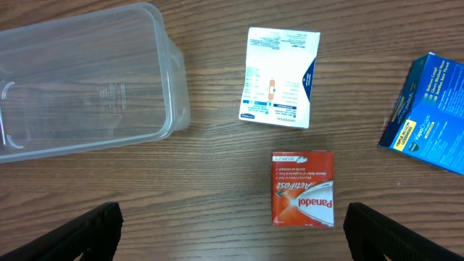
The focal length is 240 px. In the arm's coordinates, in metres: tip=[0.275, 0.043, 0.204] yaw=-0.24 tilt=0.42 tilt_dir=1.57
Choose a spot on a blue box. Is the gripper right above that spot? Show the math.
Blue box: pixel (424, 131)
Where the gripper would land: (248, 153)
Offset right in the image ≈ 0.193 m
Offset up in the image ≈ 0.031 m
Image right, in the arm's axes = (cos(yaw), sin(yaw)) = (cos(-0.24), sin(-0.24)) = (0.971, -0.238)
Image up, in the arm's axes = (-sin(yaw), cos(yaw)) = (0.238, 0.971)
Move = offset right × image right + offset up × image up = 0.193 × (0.971, -0.238) + 0.031 × (0.238, 0.971) = (0.195, -0.016) m
Goal = tip + move = (0.275, 0.043) + (0.195, -0.016) = (0.470, 0.027) m
Length of the move = √(0.195² + (-0.016)²) = 0.196 m
Lined up (within 0.02 m)? 0.196 ≥ 0.02, so no
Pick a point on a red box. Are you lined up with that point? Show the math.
Red box: pixel (303, 167)
Where the gripper would land: (248, 153)
Offset right in the image ≈ 0.066 m
Offset up in the image ≈ -0.012 m
Image right, in the arm's axes = (cos(yaw), sin(yaw)) = (cos(-0.24), sin(-0.24)) = (0.971, -0.238)
Image up, in the arm's axes = (-sin(yaw), cos(yaw)) = (0.238, 0.971)
Move = offset right × image right + offset up × image up = 0.066 × (0.971, -0.238) + (-0.012) × (0.238, 0.971) = (0.061, -0.027) m
Goal = tip + move = (0.275, 0.043) + (0.061, -0.027) = (0.336, 0.016) m
Length of the move = √(0.061² + (-0.027)²) = 0.067 m
Lined up (within 0.02 m)? 0.067 ≥ 0.02, so no
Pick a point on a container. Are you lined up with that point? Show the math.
Container: pixel (94, 93)
Where the gripper would land: (248, 153)
Offset right in the image ≈ -0.221 m
Offset up in the image ≈ 0.082 m
Image right, in the arm's axes = (cos(yaw), sin(yaw)) = (cos(-0.24), sin(-0.24)) = (0.971, -0.238)
Image up, in the arm's axes = (-sin(yaw), cos(yaw)) = (0.238, 0.971)
Move = offset right × image right + offset up × image up = -0.221 × (0.971, -0.238) + 0.082 × (0.238, 0.971) = (-0.195, 0.132) m
Goal = tip + move = (0.275, 0.043) + (-0.195, 0.132) = (0.080, 0.175) m
Length of the move = √((-0.195)² + 0.132²) = 0.235 m
Lined up (within 0.02 m)? 0.235 ≥ 0.02, so no
